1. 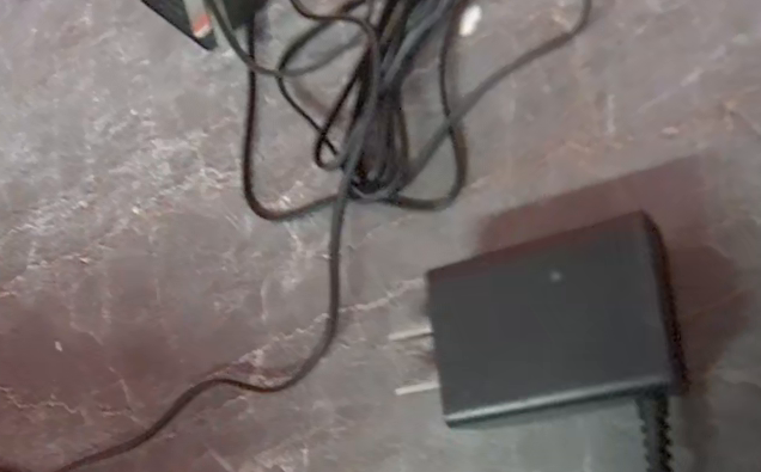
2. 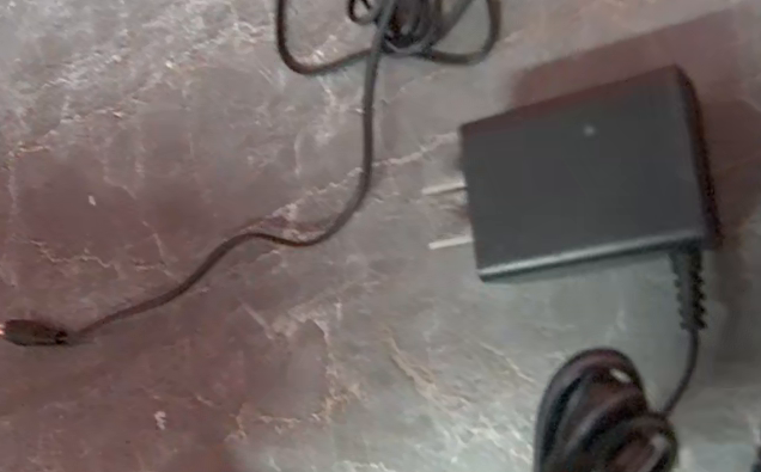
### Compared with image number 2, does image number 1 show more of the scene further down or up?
up

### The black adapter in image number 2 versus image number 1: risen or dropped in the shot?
risen

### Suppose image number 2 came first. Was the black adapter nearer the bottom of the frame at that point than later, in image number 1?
no

